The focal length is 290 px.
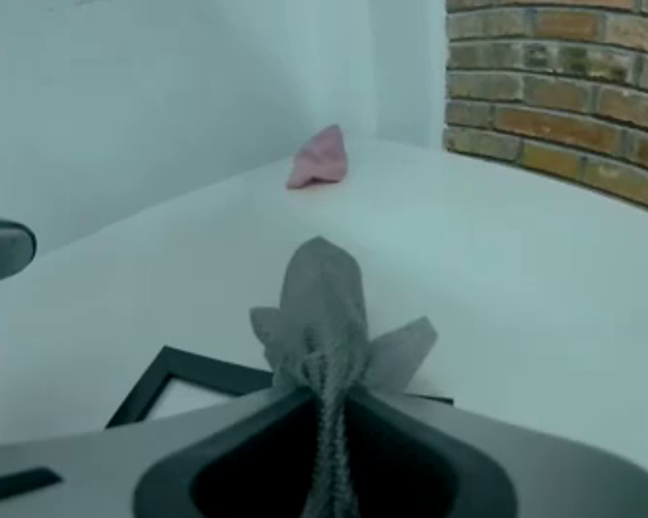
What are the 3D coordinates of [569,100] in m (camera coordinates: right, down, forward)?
(0.416, -0.265, 0.370)

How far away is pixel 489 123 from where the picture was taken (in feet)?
1.669

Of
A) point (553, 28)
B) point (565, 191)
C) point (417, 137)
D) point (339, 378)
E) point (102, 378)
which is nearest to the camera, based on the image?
point (339, 378)

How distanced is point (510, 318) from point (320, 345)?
11.6 centimetres

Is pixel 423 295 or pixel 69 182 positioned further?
pixel 69 182

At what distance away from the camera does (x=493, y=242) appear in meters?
0.215

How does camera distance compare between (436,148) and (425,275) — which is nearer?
(425,275)

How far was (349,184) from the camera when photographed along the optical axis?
0.341 metres

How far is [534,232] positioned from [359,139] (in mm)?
377

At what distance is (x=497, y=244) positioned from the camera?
0.212 metres

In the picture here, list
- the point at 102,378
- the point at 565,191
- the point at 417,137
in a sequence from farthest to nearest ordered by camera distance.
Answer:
the point at 417,137
the point at 565,191
the point at 102,378

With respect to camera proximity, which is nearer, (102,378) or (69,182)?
(102,378)

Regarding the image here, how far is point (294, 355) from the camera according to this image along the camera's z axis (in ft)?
0.391

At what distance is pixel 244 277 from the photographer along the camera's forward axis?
217mm

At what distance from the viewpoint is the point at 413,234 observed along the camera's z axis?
0.237 metres

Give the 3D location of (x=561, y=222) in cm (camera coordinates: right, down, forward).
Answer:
(21.8, -3.1, 22.5)

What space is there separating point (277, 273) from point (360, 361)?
0.116 metres

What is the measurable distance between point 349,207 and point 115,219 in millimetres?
387

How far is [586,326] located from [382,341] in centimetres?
12.9

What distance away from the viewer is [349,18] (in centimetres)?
41.9

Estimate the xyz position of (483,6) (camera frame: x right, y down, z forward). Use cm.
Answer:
(29.5, -46.3, 39.5)

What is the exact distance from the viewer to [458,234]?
229mm

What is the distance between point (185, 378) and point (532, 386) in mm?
172
